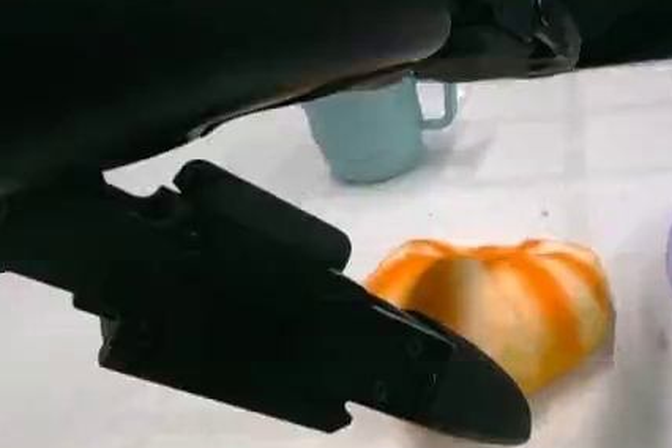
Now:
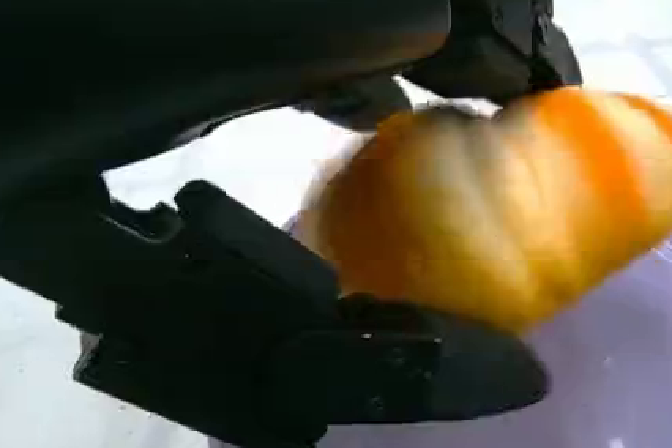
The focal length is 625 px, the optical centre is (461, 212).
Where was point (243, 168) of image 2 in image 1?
[627, 169]
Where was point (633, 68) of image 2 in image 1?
out of view
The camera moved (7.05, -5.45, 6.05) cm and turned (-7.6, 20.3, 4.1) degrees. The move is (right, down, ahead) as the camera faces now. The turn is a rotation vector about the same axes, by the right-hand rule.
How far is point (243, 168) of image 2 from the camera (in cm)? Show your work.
Same point in image 1: (627, 169)
Lens distortion: small
With the camera's turn undone = (627, 169) rotated by (7.6, -20.3, -4.1) degrees = (396, 82)
Disparity in x = 396 - 243 = 153 px
Pixels from centre = 396 - 461 = -65 px
Depth = (focal length · move right - pixels from centre · move ahead) / disparity = (625 · 7.05 - (-65) · 6.05) / 153 = (4406.25 - (-393.25)) / 153 = 4799.5 / 153 = 31.4 cm
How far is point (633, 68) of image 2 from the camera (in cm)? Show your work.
Same point in image 1: out of view, so can't triangulate
Depth by eye ≈ 37.3 cm
